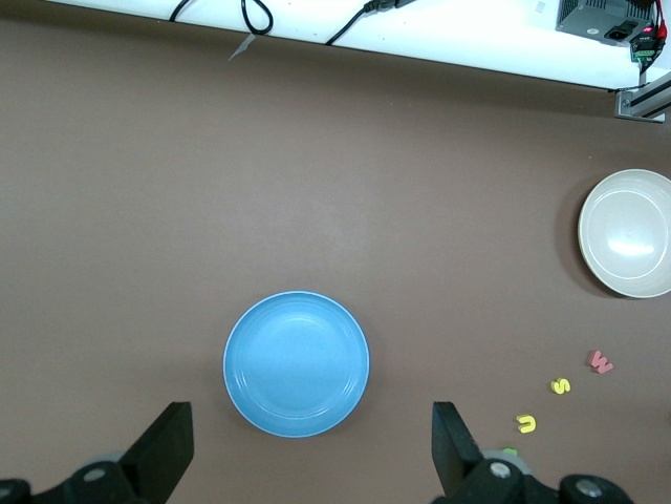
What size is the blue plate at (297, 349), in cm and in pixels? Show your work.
Real span ~ 19.8 cm
Edges: (296, 291), (296, 437)
Apparent span = 437 - 291 = 146 px
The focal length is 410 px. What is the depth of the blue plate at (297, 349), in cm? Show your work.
Distance from the camera = focal length * real span / apparent span = 410 * 19.8 / 146 = 55.6 cm
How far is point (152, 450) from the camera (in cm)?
11.8
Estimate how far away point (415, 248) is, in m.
0.604
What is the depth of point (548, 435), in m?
0.605
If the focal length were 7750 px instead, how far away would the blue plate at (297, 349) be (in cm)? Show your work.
Distance from the camera = focal length * real span / apparent span = 7750 * 19.8 / 146 = 1051.0 cm
